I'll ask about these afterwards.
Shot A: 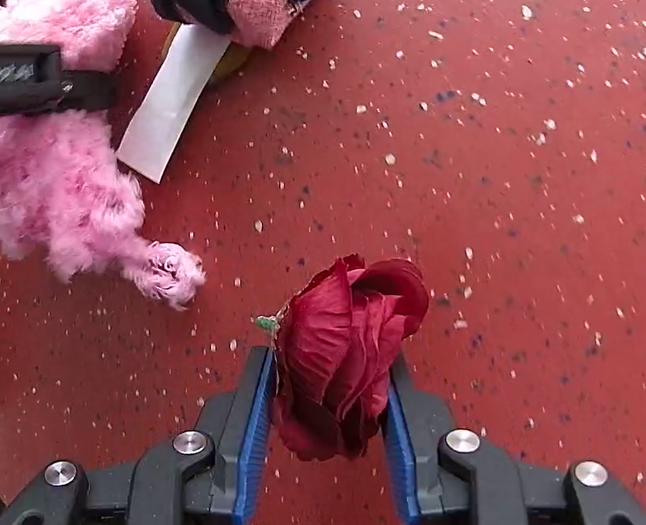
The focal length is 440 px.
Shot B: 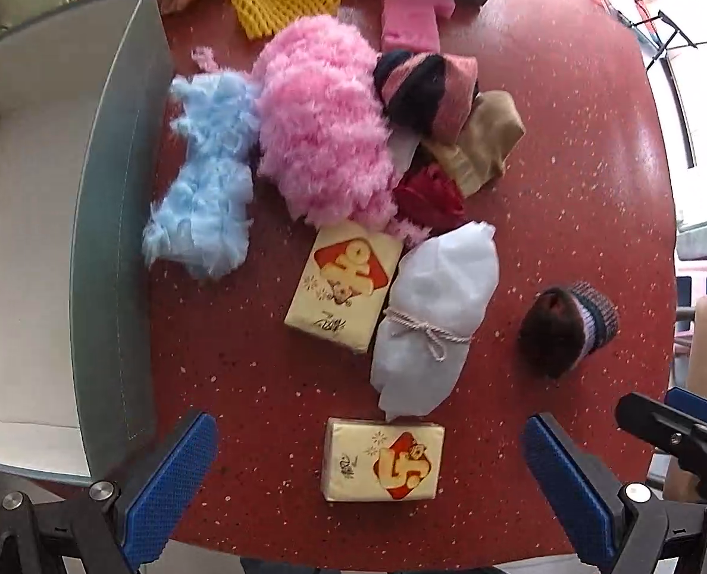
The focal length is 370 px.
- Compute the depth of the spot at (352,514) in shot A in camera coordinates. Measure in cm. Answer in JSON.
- {"value_cm": 16.3}
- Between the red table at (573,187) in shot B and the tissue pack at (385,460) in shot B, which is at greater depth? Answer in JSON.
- {"value": "red table"}
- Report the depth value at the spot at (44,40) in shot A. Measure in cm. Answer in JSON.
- {"value_cm": 12.7}
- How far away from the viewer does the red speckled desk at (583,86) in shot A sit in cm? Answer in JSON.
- {"value_cm": 13.8}
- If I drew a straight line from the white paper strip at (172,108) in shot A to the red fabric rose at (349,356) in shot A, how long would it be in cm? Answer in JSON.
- {"value_cm": 13.8}
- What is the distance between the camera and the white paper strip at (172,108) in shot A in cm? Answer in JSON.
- {"value_cm": 17.3}
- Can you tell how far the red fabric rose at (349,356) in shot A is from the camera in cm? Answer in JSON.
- {"value_cm": 9.3}
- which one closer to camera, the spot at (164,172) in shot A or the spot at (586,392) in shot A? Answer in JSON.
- {"value": "spot at (586,392) in shot A"}
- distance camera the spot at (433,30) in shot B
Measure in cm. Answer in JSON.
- {"value_cm": 26.9}
